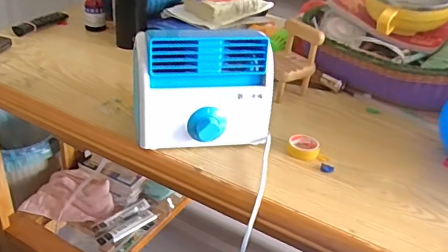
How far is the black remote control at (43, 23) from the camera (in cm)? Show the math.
Edge pixels: (13, 32), (67, 14)
Actual size parallel to the image plane ≈ 13.1 cm
Size in pixels = √((67 - 13)² + (32 - 14)²) = 57 px
Focal length ≈ 450 px
Distance = focal length × actual size / size in pixels = 450 × 13.1 / 57 = 103.4 cm
